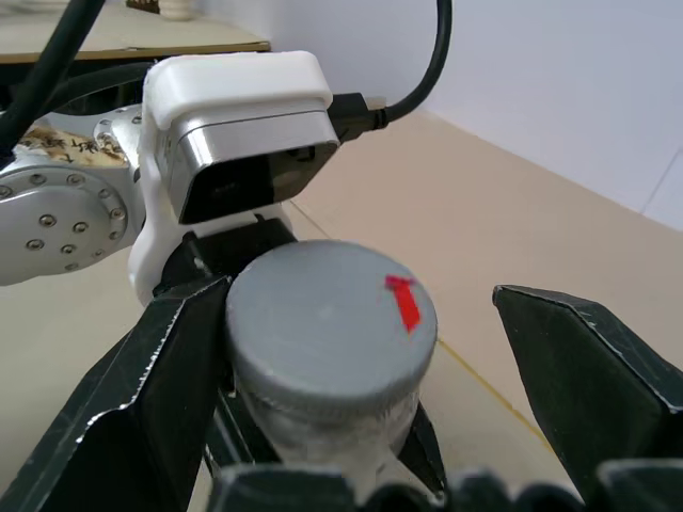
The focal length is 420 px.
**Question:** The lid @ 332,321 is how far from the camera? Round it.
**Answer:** 9 centimetres

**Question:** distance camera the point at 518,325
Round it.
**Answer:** 9 centimetres

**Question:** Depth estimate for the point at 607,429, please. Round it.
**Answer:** 6 centimetres

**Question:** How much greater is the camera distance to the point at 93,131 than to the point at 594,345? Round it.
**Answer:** 11 centimetres

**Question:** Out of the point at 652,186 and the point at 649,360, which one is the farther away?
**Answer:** the point at 652,186

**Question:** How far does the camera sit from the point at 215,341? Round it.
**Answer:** 9 centimetres

